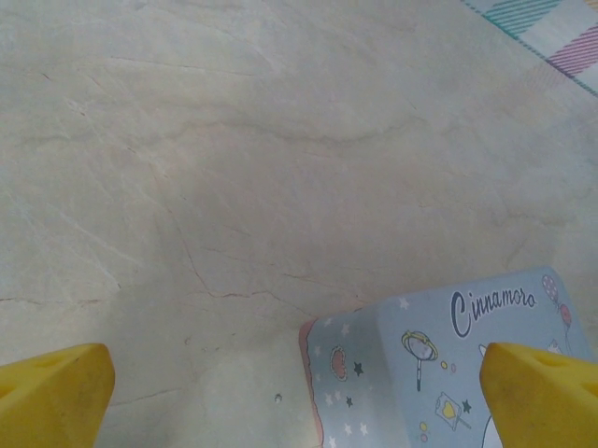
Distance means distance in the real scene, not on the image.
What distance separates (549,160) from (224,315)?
49.8cm

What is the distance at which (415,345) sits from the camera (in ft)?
0.550

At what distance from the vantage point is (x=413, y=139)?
1.157 ft

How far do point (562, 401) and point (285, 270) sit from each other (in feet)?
0.581

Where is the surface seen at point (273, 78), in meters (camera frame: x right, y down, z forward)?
(-0.016, -0.116, 0.289)

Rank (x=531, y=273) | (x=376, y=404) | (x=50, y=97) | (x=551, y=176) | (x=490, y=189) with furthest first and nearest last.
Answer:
(x=551, y=176)
(x=490, y=189)
(x=531, y=273)
(x=50, y=97)
(x=376, y=404)

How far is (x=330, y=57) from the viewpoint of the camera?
33.4 cm

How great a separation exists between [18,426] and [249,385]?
148 mm

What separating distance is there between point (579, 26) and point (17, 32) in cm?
77.5

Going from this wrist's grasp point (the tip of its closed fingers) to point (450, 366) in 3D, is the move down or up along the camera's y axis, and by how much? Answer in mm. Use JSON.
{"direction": "down", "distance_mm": 32}

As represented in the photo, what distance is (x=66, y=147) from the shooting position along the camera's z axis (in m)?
0.196

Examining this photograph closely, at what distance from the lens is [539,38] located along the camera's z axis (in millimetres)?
620

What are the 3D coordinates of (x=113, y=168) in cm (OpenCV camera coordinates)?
(-10.1, -3.2, 20.4)

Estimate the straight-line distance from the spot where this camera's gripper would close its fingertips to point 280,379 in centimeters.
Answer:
12.9

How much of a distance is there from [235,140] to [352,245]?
11.2 centimetres

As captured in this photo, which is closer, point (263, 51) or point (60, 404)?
point (60, 404)

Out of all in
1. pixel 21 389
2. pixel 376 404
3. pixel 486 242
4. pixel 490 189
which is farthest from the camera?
pixel 490 189

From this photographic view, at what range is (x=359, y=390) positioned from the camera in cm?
17.5

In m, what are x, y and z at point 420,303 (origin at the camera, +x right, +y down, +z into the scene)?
(0.062, 0.038, 0.178)

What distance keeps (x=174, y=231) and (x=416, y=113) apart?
27.7cm

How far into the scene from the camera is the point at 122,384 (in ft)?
0.564

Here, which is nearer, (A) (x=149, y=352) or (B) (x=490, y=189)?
(A) (x=149, y=352)

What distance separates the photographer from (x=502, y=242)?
366 millimetres

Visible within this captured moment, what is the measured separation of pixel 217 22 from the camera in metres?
0.281

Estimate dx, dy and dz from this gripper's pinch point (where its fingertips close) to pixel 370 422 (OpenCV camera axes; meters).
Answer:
(0.035, 0.057, 0.077)

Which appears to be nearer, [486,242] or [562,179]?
[486,242]

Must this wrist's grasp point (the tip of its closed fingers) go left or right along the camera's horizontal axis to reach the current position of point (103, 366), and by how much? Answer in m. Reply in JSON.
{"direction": "left", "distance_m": 0.048}
